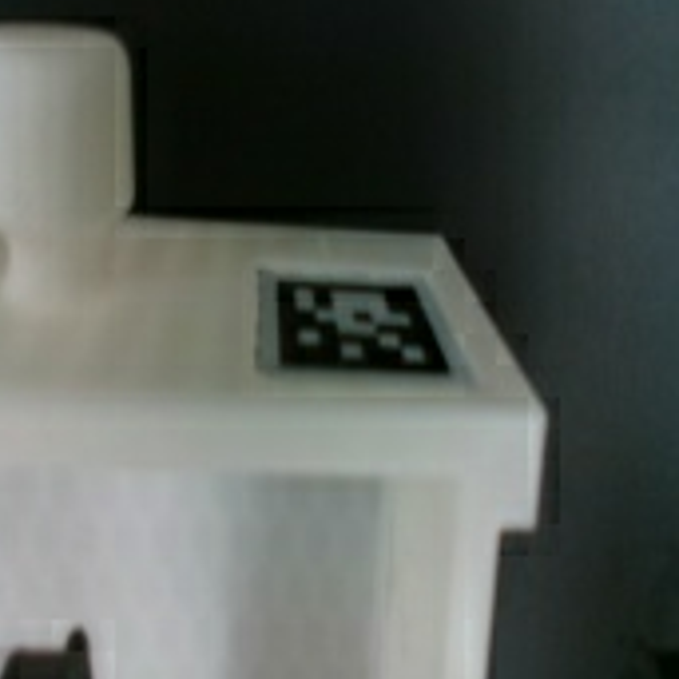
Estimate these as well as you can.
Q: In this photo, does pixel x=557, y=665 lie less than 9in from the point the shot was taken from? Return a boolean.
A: true
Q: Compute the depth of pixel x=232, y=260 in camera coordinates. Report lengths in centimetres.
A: 8.8cm
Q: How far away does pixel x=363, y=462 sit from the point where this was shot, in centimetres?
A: 6.2cm
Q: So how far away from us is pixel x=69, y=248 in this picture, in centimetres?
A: 7.1cm
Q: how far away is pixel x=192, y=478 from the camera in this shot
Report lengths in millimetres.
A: 106mm
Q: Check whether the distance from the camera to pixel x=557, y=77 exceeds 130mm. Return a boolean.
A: false
